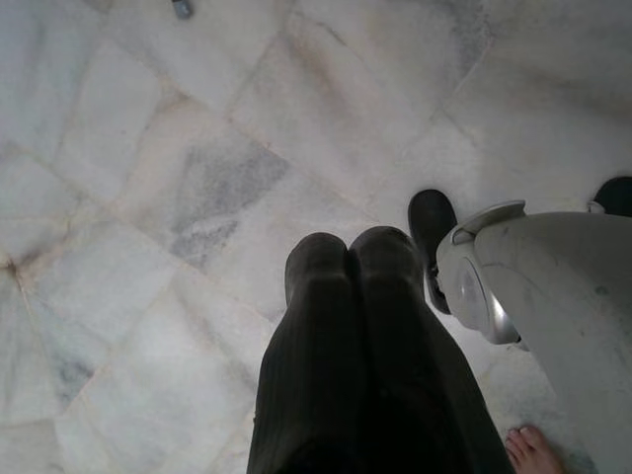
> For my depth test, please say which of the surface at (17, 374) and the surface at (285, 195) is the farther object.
The surface at (17, 374).
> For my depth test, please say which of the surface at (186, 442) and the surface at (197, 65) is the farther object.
The surface at (186, 442).
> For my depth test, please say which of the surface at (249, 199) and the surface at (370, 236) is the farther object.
The surface at (249, 199).
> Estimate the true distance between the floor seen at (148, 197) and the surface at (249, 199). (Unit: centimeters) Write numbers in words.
Eighteen centimetres.
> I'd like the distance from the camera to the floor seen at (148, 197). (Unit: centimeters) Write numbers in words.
Sixty-nine centimetres.
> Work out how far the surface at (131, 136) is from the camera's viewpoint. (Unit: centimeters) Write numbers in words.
Sixty-eight centimetres.
